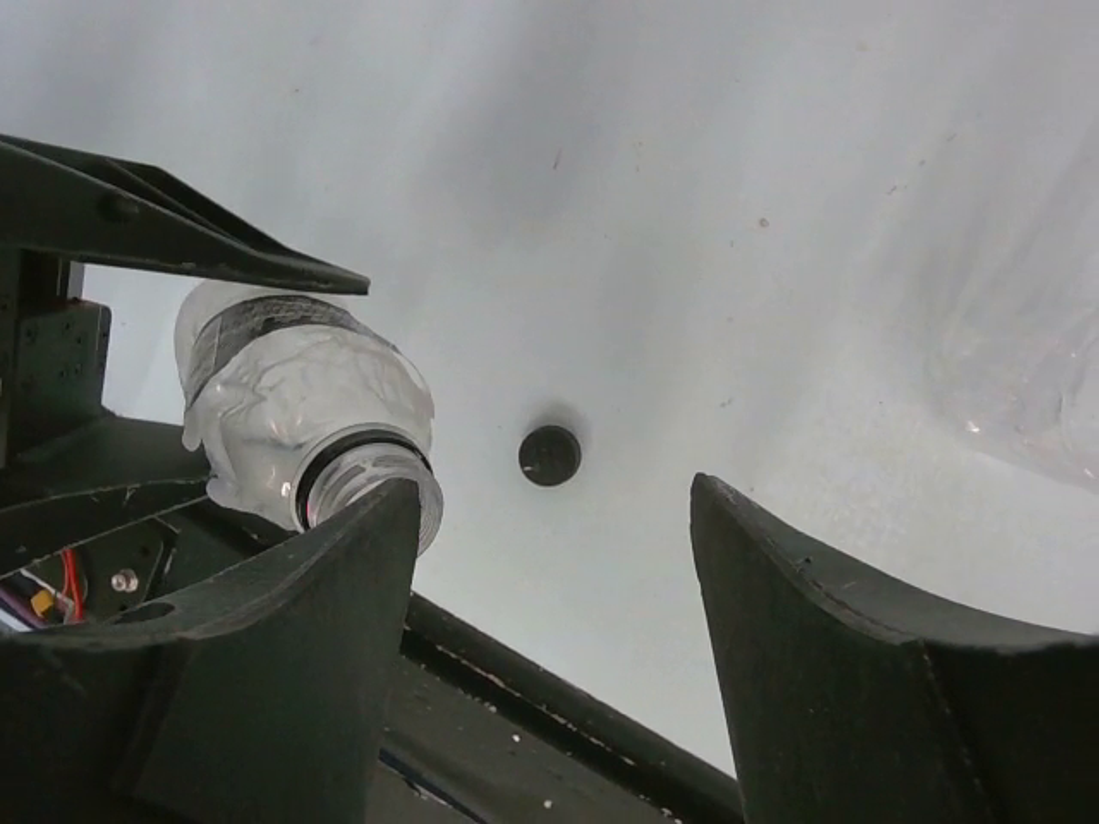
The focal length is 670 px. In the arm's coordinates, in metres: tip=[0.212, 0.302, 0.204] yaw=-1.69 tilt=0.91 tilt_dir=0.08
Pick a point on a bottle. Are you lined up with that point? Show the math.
Bottle: pixel (306, 407)
Where the gripper would land if lowered straight down: (653, 447)
Error right in the picture ≈ -0.062 m
Error up in the picture ≈ 0.019 m
Picture right, in the arm's axes = (cos(yaw), sin(yaw)) = (cos(-1.69), sin(-1.69)) = (-0.119, -0.993)
Picture up, in the arm's axes = (-sin(yaw), cos(yaw)) = (0.993, -0.119)
Move = error right × picture right + error up × picture up = -0.062 × (-0.119, -0.993) + 0.019 × (0.993, -0.119) = (0.026, 0.059) m
Goal = tip + move = (0.212, 0.302) + (0.026, 0.059) = (0.238, 0.361) m
Length of the move = √(0.026² + 0.059²) = 0.064 m
Lined up (within 0.02 m)? 0.064 ≥ 0.02, so no
